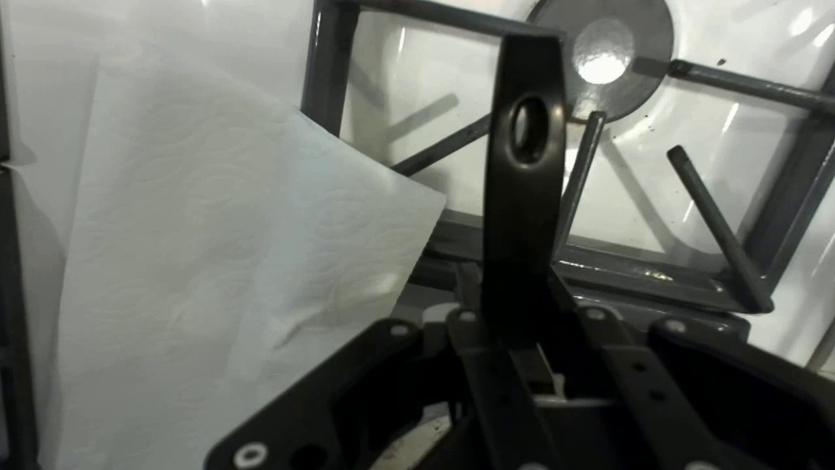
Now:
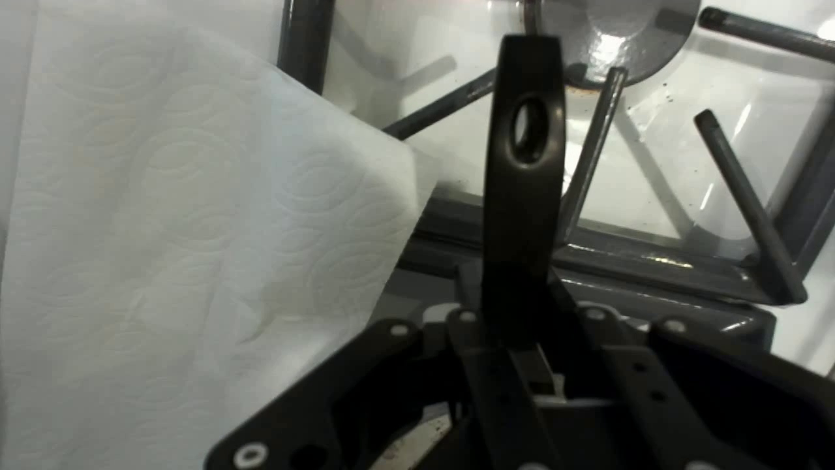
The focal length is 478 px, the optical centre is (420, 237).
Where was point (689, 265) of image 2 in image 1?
[669, 278]
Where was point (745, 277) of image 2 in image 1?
[719, 288]
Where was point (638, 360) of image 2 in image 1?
on the gripper
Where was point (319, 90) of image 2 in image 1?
[338, 129]
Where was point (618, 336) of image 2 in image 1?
on the gripper
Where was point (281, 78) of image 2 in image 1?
[305, 122]
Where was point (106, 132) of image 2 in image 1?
[153, 169]
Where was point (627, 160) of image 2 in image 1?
[613, 183]
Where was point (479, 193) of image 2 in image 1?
[480, 214]
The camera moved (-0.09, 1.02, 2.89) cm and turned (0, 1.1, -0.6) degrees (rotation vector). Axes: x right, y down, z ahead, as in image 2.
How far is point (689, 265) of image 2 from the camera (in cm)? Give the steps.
In image 1: (669, 278)
Lens distortion: small
Without the rotation = (669, 278) rotated by (0, -1.1, 0.6) degrees = (657, 280)
Disparity in x = 657 - 689 = -32 px
Pixels from centre = 657 - 420 = 237 px
Depth = (focal length * move right - pixels from centre * move ahead) / disparity = (478 * (-0.09) - 237 * 2.89) / (-32) = (-43.02 - 684.93) / (-32) = -727.95 / (-32) = 22.7 cm
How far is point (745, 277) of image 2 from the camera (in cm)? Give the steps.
In image 1: (719, 288)
Lens distortion: small
Without the rotation = (719, 288) rotated by (0, -1.1, 0.6) degrees = (706, 290)
Disparity in x = 706 - 745 = -39 px
Pixels from centre = 706 - 420 = 286 px
Depth = (focal length * move right - pixels from centre * move ahead) / disparity = (478 * (-0.09) - 286 * 2.89) / (-39) = (-43.02 - 826.54) / (-39) = -869.56 / (-39) = 22.3 cm
